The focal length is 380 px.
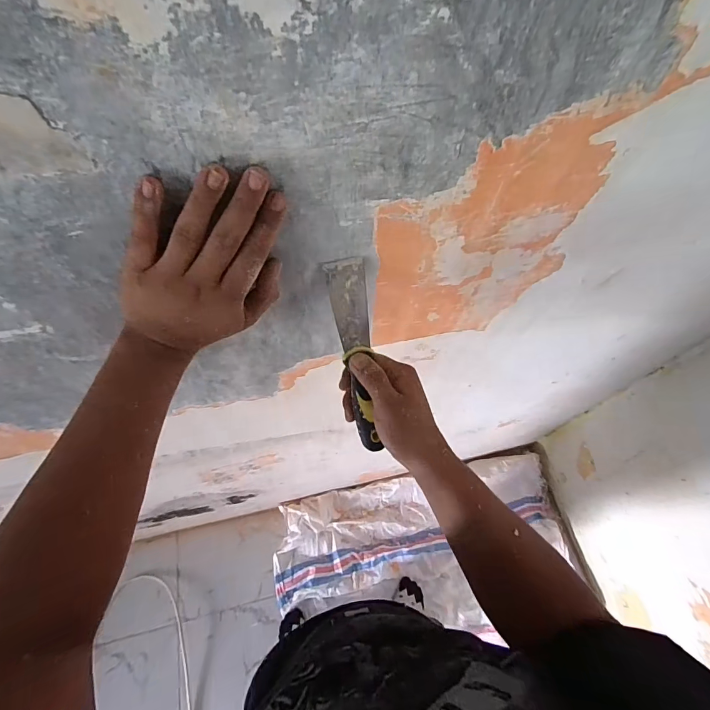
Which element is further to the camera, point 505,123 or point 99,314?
point 99,314

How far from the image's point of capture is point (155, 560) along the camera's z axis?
1292 mm

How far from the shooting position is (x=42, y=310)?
0.32 meters

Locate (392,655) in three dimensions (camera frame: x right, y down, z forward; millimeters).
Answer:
(35, 286, 364)

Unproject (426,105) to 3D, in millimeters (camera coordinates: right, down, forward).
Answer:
(45, -156, 240)

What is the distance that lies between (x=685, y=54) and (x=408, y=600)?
1.42 metres

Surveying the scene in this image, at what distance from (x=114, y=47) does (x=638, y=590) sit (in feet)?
5.13

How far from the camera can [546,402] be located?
1016 millimetres

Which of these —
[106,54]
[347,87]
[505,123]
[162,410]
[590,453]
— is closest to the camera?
[106,54]

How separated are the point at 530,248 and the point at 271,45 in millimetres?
311

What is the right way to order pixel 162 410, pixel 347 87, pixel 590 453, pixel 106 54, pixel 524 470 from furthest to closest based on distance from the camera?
1. pixel 524 470
2. pixel 590 453
3. pixel 162 410
4. pixel 347 87
5. pixel 106 54

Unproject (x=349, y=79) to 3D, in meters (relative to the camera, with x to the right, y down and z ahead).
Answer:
(-0.003, -0.156, 0.217)

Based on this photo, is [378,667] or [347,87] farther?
[378,667]

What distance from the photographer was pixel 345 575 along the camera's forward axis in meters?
1.30

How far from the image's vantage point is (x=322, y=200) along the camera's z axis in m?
0.28

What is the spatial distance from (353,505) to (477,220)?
1.24 meters

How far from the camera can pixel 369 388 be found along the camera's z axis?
0.36 metres

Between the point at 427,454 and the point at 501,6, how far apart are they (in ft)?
1.07

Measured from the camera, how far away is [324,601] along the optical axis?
1253mm

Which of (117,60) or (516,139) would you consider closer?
(117,60)

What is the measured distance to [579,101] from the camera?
26.2cm

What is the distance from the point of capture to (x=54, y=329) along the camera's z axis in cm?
33.7

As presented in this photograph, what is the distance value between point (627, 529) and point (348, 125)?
1355 millimetres
